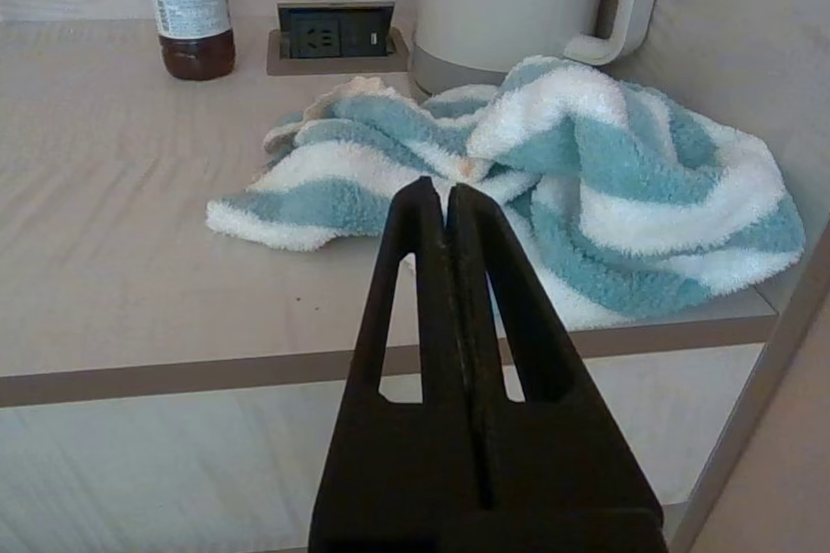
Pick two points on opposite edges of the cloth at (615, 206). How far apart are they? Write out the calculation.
Physical span: about 29.8 cm
Edge pixels: (297, 120), (799, 257)
Span in pixels = sqrt((799 - 297)^2 + (257 - 120)^2) = 520 px
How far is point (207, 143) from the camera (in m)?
0.478
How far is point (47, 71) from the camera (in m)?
0.583
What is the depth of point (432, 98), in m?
0.483
